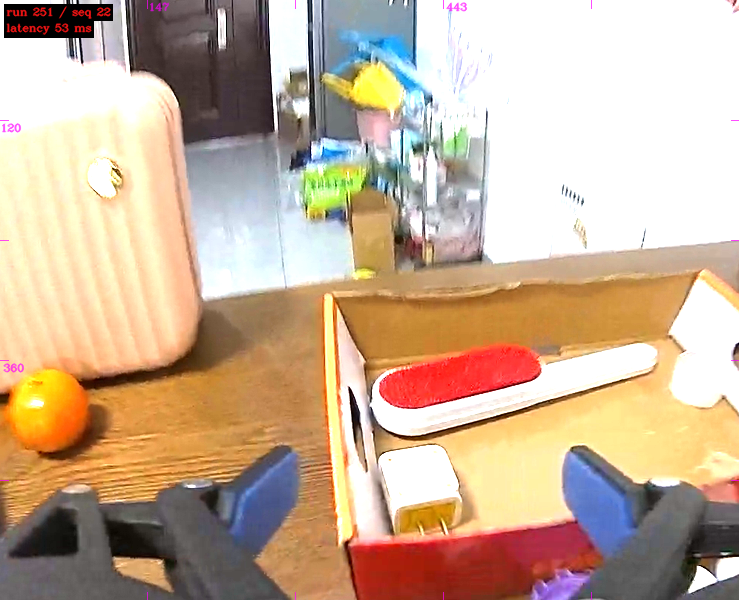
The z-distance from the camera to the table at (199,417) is 15.5 in.
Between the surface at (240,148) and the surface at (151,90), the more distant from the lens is the surface at (240,148).
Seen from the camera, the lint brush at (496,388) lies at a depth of 14.4 in.
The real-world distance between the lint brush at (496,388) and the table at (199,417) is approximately 8.5 in.
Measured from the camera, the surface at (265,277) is 90.6 in away.
